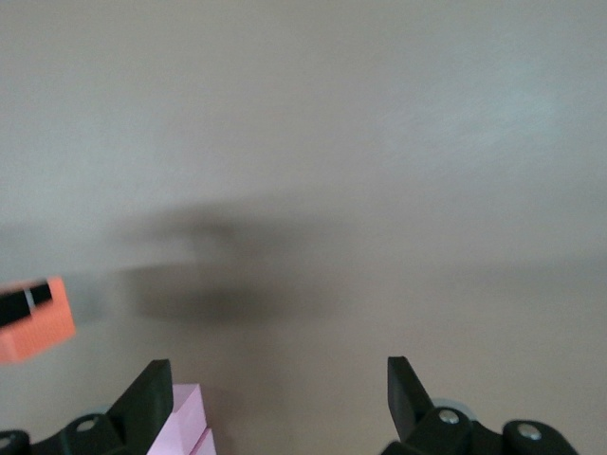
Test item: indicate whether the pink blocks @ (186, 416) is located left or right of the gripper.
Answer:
Left.
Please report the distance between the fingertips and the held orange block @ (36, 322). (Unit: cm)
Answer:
33.8 centimeters.
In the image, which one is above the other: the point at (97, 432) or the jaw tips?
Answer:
The jaw tips.
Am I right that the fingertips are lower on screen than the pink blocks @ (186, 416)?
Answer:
No.
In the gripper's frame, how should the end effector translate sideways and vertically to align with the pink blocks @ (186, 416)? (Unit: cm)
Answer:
Left by 12.6 centimeters and down by 18.8 centimeters.
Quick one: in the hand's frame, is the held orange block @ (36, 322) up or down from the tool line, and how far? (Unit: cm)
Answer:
Down by 6.0 centimeters.
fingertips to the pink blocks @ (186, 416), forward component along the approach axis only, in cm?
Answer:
24.1 centimeters.
